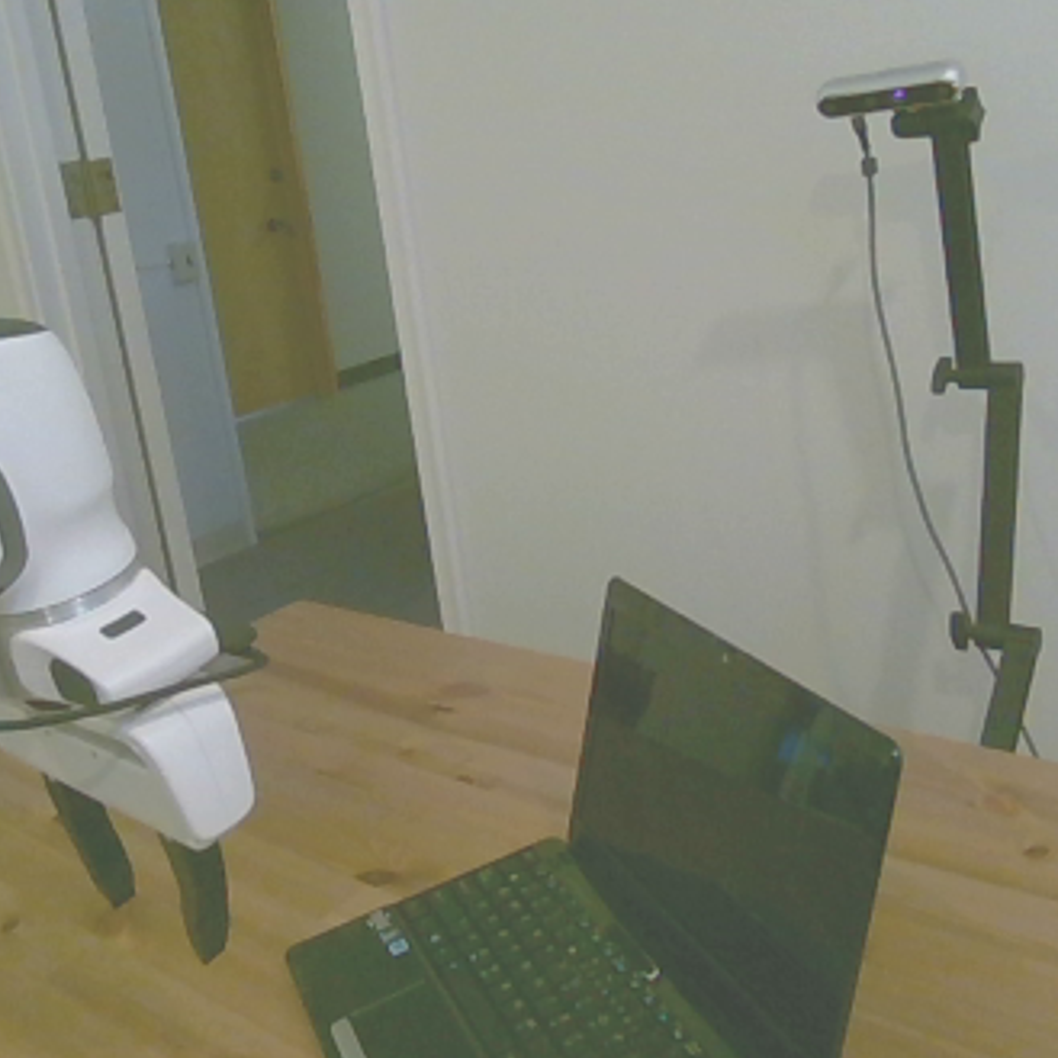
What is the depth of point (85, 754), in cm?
64.6
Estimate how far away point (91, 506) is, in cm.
60.1
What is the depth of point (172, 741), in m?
0.585
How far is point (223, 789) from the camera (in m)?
0.603
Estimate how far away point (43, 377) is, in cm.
57.8
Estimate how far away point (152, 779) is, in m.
0.606
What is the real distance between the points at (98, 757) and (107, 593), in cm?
9.0
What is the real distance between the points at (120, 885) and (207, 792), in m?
0.181
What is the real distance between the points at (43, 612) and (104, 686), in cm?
5.2
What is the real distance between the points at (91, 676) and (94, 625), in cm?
3.2
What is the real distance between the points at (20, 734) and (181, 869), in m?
0.126
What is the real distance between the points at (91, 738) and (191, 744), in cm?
7.7
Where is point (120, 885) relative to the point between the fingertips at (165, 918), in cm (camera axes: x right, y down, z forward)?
-3.2, -1.0, 2.4
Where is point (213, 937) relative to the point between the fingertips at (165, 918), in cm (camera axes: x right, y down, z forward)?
3.4, -0.2, -3.4
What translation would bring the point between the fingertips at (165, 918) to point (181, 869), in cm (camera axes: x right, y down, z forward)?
2.5, -4.8, -6.7
